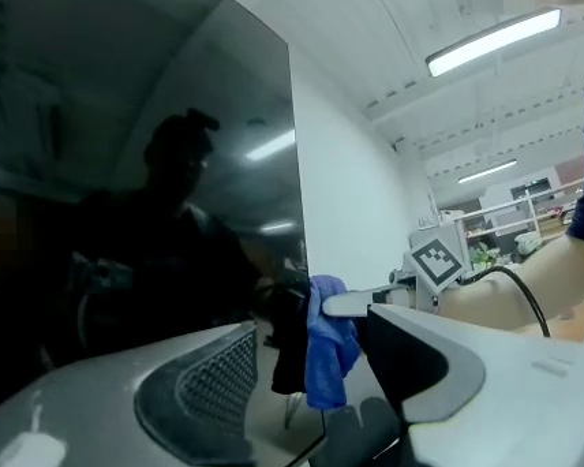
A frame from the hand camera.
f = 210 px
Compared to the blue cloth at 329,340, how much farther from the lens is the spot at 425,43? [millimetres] It's 842 mm farther away.
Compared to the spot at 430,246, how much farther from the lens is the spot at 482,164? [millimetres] It's 2841 mm farther away.
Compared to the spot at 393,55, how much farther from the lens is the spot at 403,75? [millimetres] It's 204 mm farther away.
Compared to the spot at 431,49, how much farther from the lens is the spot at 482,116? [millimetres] It's 729 mm farther away.
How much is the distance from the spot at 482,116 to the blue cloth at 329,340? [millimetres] 3408 mm
